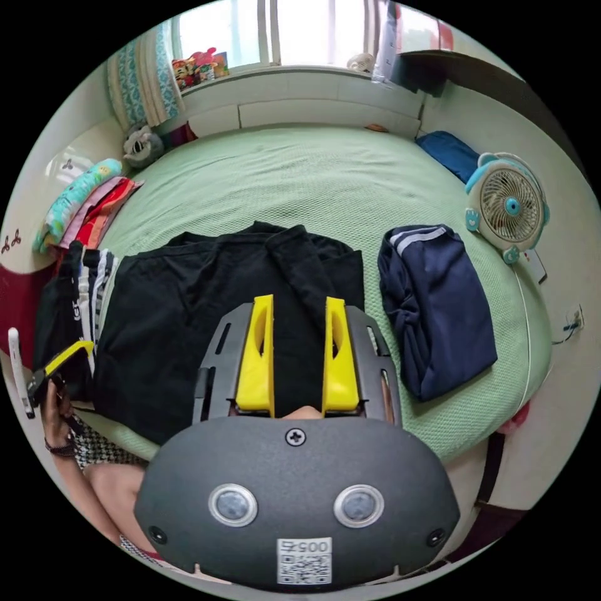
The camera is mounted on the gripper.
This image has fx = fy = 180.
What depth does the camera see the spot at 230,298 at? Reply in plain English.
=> It's 27.3 cm away.
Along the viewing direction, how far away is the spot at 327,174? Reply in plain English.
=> Roughly 42.9 cm.
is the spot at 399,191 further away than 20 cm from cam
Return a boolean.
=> True
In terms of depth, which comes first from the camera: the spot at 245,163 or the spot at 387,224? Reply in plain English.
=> The spot at 387,224, I think.
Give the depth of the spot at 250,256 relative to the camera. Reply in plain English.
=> 30.4 cm or so.
